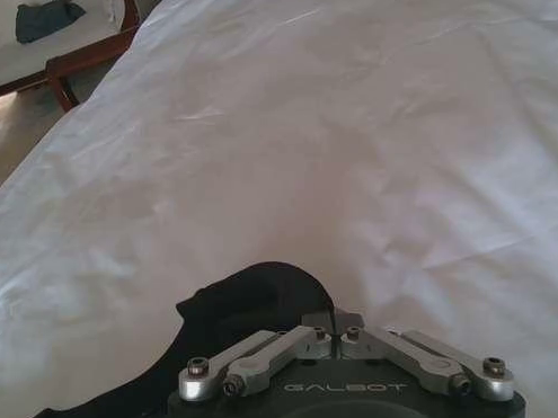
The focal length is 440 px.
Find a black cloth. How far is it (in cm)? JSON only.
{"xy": [36, 21], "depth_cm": 294.5}
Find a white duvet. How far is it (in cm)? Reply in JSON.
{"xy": [424, 125], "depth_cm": 45.0}
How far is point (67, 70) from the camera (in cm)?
147.5
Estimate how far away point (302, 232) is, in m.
0.413
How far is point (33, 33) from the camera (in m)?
2.974
